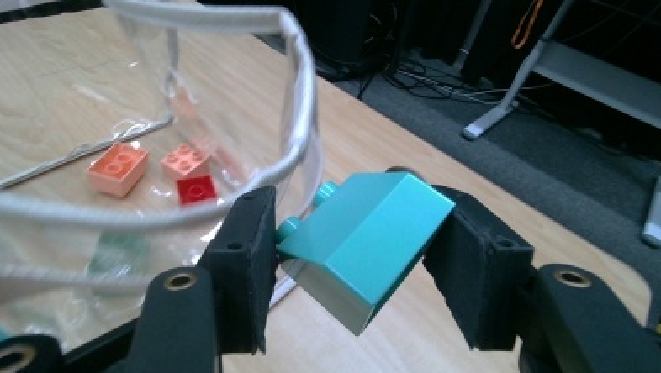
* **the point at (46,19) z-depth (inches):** 20.3
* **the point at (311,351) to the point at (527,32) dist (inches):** 55.9
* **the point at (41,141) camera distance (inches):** 14.1
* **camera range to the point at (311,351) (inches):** 10.5
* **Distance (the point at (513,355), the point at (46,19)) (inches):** 27.9
